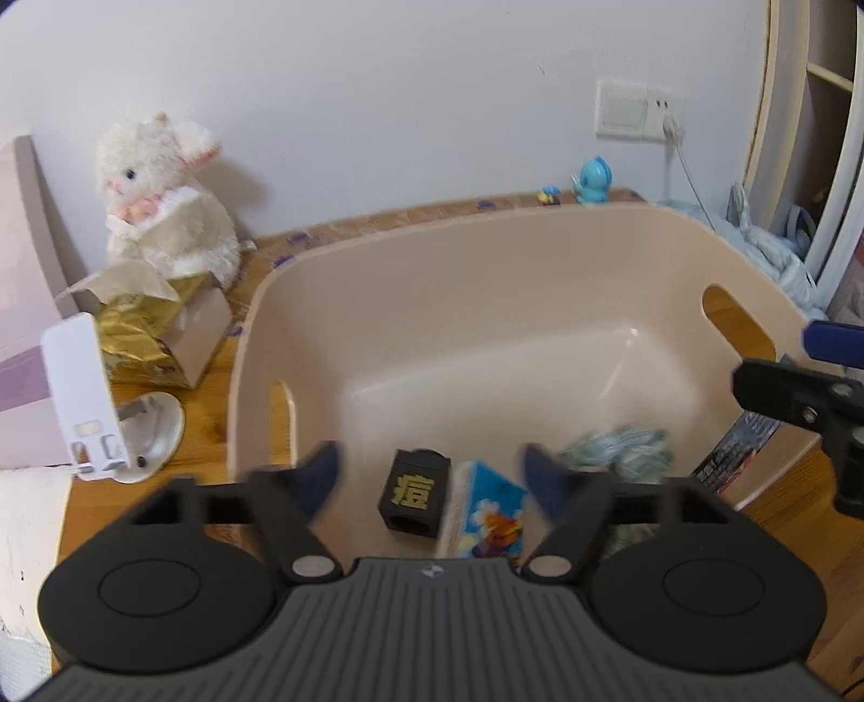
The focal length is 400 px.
1. If this photo were flipped top-to-bottom, would the gold character be to the right or left of the white plush rabbit?
right
2. If the photo were rotated 180 degrees, would the blue figurine be to the right or left of the gold character?
left
3. Moving the blue figurine away from the photo's centre by pushing: which side is the pusher on, right or left?
left
4. Pulled directly away from the camera, would the gold character lead the way ahead of the blue figurine?
no
